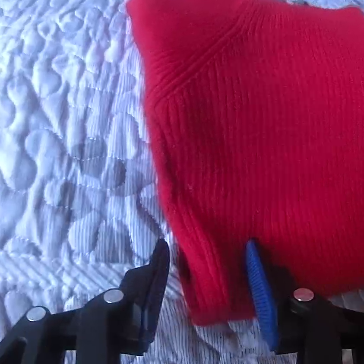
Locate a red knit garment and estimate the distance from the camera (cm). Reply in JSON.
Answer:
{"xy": [285, 142], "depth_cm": 12.7}

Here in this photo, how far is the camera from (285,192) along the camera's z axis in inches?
4.86

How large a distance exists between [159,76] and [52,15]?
5.60 inches

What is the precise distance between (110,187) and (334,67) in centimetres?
15.3

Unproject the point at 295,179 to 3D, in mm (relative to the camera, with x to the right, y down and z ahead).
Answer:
(57, -1, 125)

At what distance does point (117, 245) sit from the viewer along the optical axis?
0.422 feet

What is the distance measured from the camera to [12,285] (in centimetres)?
10.7

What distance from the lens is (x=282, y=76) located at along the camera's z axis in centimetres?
13.2

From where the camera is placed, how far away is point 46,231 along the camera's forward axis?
0.396ft

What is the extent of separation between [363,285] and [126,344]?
141 millimetres

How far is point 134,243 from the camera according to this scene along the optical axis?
0.13 metres

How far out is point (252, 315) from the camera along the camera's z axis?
4.71 inches

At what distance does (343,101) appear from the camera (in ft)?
0.43

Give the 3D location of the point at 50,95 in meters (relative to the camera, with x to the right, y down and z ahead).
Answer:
(-0.085, -0.054, 0.147)

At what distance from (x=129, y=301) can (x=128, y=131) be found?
0.330 feet

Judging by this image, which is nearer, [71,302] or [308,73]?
[71,302]

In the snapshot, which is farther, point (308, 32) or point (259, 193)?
point (308, 32)
